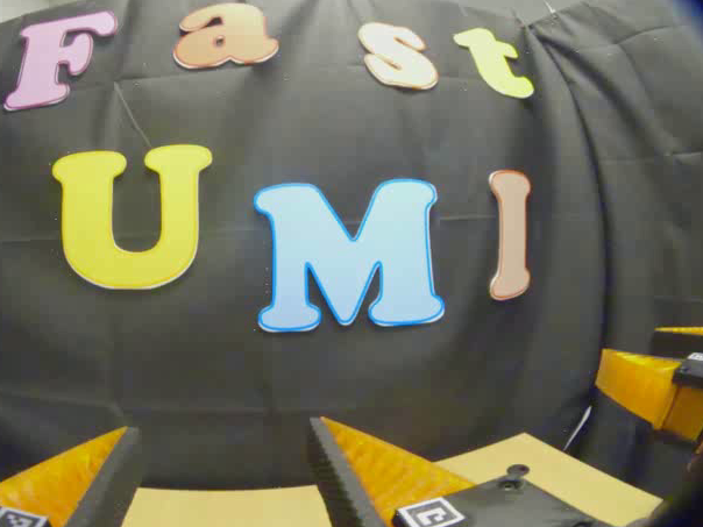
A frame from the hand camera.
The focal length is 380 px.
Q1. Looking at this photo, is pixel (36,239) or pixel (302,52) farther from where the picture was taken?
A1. pixel (302,52)

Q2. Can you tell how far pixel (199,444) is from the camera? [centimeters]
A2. 69.1

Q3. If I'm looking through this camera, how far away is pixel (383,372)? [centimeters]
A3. 82.1

